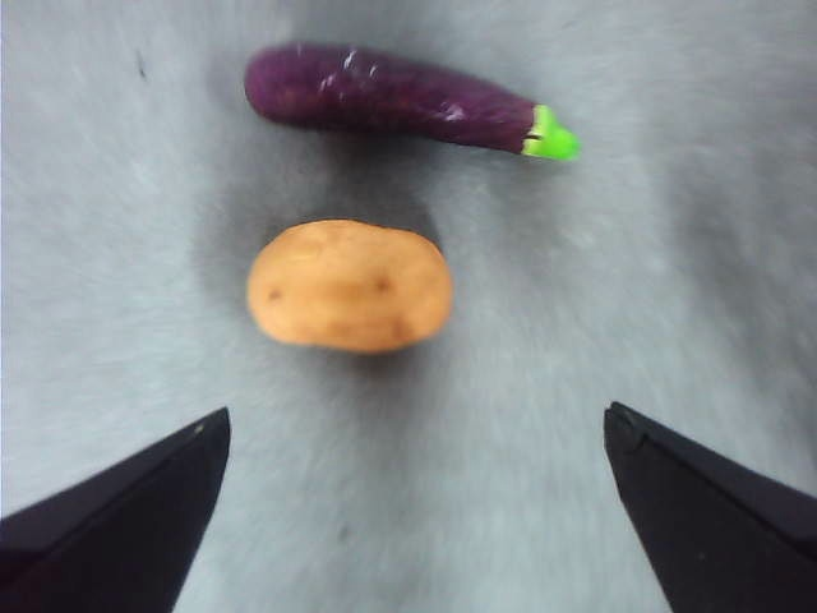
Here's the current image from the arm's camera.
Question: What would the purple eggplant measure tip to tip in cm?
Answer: 16.1 centimeters

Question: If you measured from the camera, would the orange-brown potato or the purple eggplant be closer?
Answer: the orange-brown potato

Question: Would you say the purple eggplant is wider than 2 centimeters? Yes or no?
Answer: yes

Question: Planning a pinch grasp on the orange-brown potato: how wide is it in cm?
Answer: 5.9 centimeters

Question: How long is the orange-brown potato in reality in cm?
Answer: 9.6 centimeters

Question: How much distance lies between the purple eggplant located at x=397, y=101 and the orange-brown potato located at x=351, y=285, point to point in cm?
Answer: 10.3 centimeters

